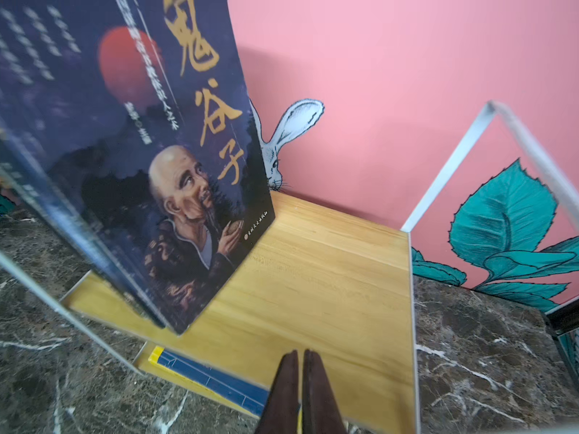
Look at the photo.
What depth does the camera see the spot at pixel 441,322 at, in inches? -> 17.6
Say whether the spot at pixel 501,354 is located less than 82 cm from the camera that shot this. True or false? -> True
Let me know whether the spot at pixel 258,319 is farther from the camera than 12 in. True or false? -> False
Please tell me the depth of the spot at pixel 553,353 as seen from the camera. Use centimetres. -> 42.7
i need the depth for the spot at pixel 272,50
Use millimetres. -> 337
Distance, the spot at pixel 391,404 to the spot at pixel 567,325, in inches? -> 23.1
